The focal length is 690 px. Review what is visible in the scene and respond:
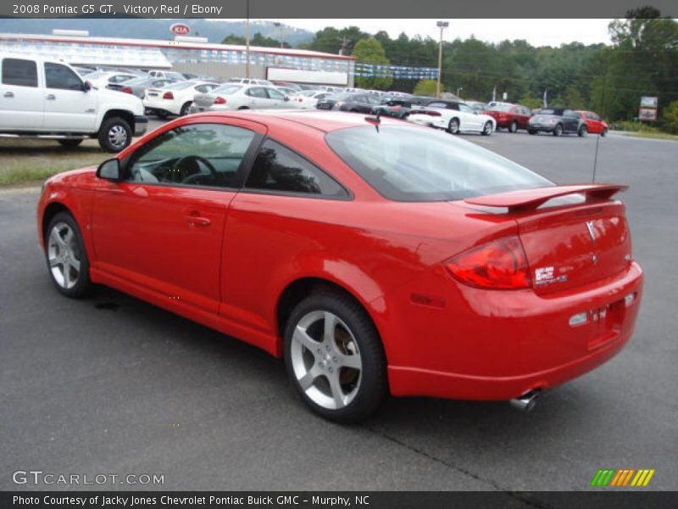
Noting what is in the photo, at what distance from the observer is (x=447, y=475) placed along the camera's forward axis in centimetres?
311

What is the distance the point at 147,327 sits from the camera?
4910 millimetres

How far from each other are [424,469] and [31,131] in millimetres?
12961

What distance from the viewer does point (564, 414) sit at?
3.76 metres

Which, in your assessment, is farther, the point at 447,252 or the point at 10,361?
the point at 10,361

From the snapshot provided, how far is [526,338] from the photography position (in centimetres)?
303

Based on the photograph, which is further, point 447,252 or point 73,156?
point 73,156

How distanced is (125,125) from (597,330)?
1359cm

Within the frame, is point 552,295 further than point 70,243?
No

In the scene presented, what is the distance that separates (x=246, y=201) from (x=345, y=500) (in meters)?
1.78

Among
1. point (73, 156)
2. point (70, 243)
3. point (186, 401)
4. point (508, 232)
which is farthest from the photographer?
point (73, 156)

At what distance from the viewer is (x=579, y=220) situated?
134 inches

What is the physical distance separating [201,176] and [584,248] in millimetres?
2329

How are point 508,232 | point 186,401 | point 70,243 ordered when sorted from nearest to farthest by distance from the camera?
point 508,232
point 186,401
point 70,243

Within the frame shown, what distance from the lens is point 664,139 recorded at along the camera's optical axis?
146 ft

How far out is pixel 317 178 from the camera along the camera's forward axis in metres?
3.75

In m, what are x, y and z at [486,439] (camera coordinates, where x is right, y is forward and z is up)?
(0.74, 3.46, -0.93)

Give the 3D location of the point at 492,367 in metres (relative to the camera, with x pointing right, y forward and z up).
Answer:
(0.68, 3.06, -0.50)

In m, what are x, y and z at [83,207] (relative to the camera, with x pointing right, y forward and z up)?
(-1.89, 5.12, 0.35)

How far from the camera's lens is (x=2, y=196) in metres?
10.1

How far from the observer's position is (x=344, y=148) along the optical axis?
3.83 metres

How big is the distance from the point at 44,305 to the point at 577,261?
12.9ft

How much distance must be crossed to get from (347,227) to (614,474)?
1.69m
